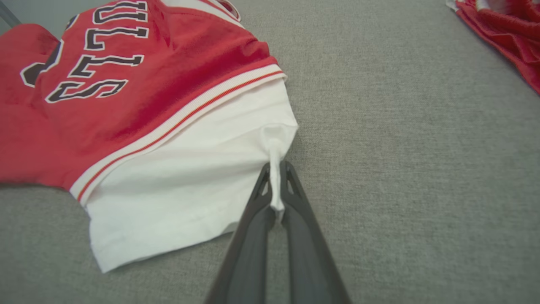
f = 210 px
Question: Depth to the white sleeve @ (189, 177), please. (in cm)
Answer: 11.9

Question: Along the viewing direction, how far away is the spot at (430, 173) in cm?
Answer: 11.0

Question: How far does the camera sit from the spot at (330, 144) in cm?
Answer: 12.8

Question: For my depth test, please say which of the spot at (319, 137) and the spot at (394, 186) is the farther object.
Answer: spot at (319, 137)

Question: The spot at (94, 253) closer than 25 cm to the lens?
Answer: Yes.

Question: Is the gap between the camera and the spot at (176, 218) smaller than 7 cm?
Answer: No.

